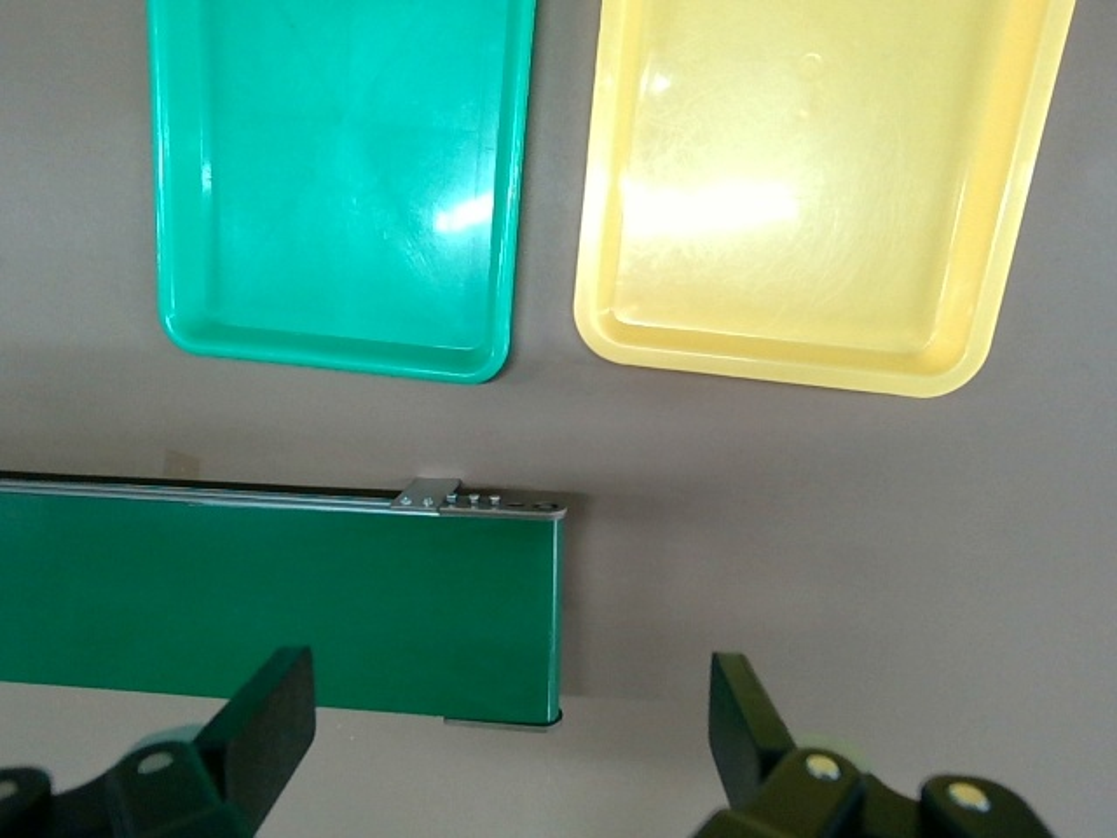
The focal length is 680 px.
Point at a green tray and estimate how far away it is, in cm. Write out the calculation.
Position in the image: (339, 140)
Endpoints: (156, 191), (519, 191)
Apparent span = 519 - 156 = 363 px
True span ≈ 25.1 cm
Distance from the camera = focal length * true span / apparent span = 680 * 25.1 / 363 = 47.0 cm
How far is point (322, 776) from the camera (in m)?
0.577
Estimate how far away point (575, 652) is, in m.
0.526
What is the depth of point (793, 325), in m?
0.458
